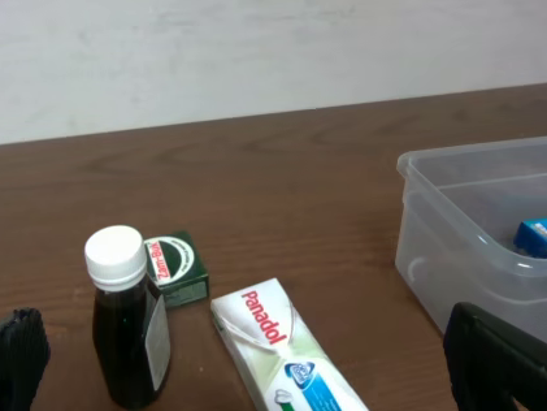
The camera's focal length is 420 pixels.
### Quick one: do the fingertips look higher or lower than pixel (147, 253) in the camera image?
The fingertips are lower in the camera image.

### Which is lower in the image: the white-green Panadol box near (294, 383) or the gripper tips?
In the image, the white-green Panadol box near (294, 383) appears lower than the gripper tips.

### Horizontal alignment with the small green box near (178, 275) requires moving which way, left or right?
Left, as far as I can tell.

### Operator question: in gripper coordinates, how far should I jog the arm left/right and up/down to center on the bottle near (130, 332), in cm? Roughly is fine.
Move the gripper 5 centimeters left and 10 centimeters down.

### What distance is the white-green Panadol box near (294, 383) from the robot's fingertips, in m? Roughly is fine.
Around 0.16 meters, I'd say.

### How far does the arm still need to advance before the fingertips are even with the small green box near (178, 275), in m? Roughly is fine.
0.18 meters forward.

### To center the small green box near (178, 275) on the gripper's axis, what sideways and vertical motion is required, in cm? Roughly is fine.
Shift 4 centimeters left and 13 centimeters down.

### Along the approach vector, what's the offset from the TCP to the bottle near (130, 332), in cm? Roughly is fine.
Roughly 9 centimeters.

